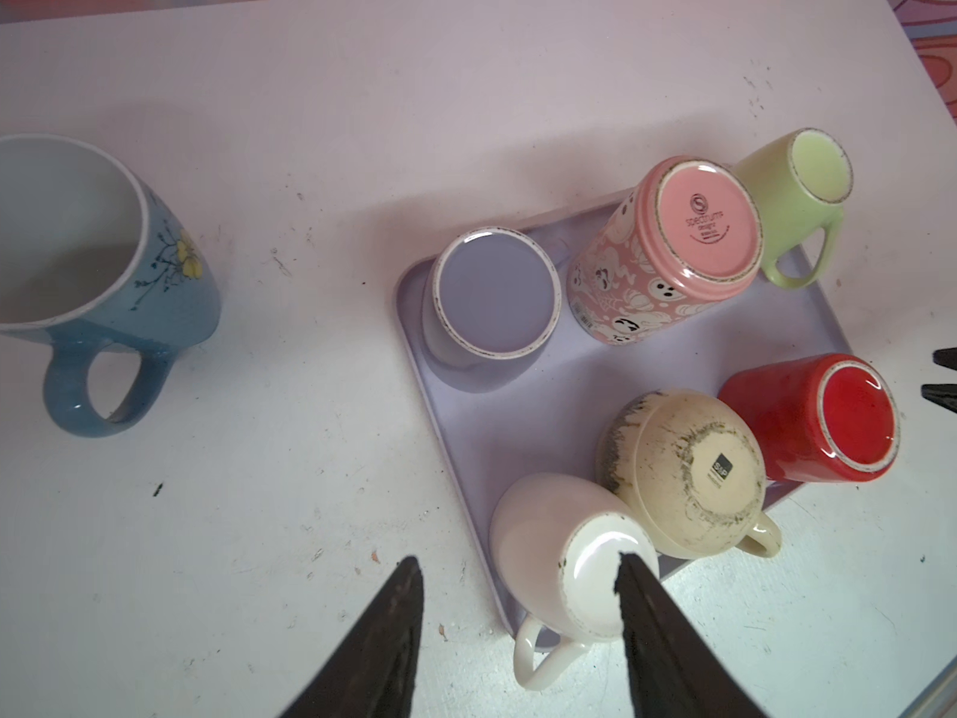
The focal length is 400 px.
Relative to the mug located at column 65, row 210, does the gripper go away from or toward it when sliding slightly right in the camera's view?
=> away from
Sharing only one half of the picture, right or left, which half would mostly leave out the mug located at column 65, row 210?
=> right
